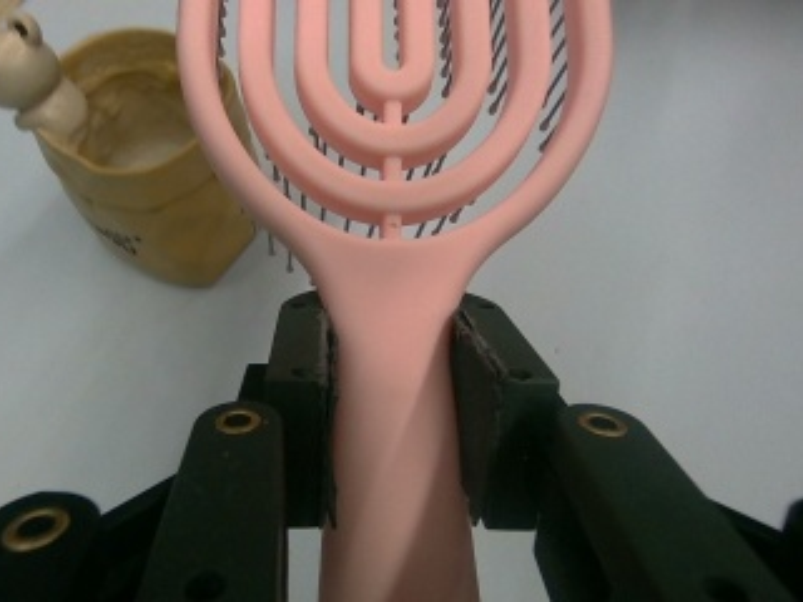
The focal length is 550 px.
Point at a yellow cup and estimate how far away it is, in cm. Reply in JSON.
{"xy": [164, 214], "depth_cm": 19.5}
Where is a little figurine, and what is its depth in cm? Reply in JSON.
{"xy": [16, 68], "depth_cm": 17.2}
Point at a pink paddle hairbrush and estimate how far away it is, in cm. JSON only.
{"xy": [400, 347], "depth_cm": 7.8}
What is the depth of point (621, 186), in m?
0.258
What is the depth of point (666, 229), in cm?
24.5
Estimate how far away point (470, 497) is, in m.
0.073
